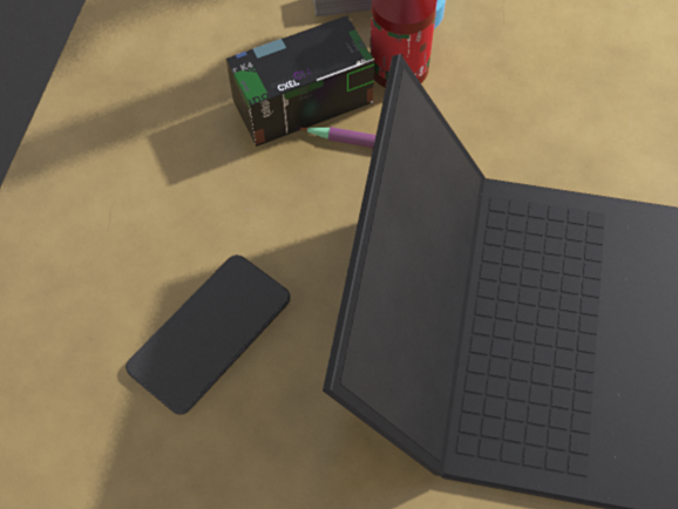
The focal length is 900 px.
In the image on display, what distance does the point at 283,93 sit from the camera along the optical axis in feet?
2.910

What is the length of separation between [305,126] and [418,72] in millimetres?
131

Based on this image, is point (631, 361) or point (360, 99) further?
point (360, 99)

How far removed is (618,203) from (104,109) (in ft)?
1.767

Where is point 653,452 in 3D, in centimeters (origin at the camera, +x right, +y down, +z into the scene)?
(27.0, 16.9, 77.1)

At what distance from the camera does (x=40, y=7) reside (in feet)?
7.534

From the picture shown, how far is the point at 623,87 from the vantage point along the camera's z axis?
38.32 inches

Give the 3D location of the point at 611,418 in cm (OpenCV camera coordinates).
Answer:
(23.8, 14.3, 78.6)

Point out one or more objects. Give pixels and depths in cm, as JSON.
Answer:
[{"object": "laptop", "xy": [515, 324], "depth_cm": 82.9}, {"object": "box", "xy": [302, 80], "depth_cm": 89.4}, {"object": "bottle", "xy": [402, 19], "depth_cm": 88.3}]

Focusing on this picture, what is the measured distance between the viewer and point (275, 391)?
2.665ft

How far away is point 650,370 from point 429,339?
0.208 meters

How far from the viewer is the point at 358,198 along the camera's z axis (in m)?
0.909

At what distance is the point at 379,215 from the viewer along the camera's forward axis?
71.2cm

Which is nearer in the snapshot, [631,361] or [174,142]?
[631,361]

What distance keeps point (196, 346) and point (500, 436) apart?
11.18 inches

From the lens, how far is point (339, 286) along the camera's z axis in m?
0.862

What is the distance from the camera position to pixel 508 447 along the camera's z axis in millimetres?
773

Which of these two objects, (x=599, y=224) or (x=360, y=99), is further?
(x=360, y=99)
